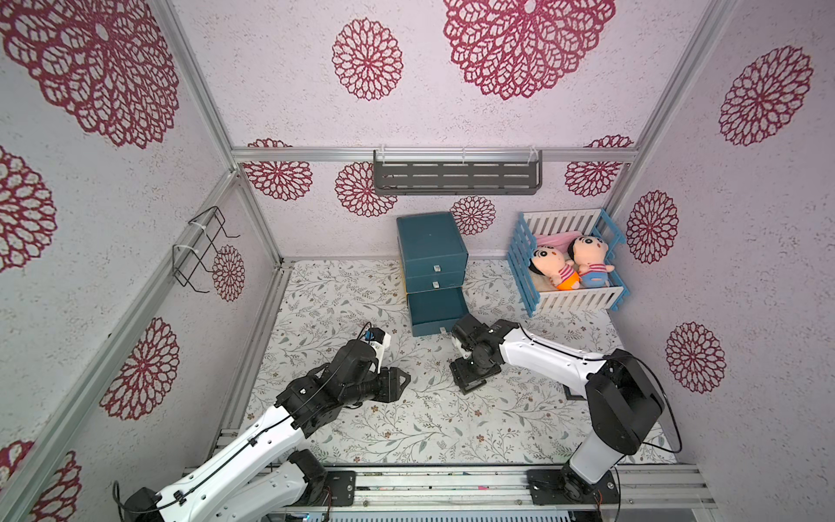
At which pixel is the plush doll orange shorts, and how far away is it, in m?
(563, 273), 1.043 m
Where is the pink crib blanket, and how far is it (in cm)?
(562, 240), 114.8 cm
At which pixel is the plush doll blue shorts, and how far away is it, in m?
(588, 252), 1.042 m
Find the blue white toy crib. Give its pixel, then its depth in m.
(560, 260), 1.045 m
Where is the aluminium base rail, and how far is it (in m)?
(669, 486), 0.773 m
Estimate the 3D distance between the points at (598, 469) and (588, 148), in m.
0.854
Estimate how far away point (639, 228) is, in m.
0.988
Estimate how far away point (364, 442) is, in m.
0.826
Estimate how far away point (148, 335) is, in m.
0.681
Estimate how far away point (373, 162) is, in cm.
91.6
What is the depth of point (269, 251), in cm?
123.9
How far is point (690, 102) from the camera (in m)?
0.802
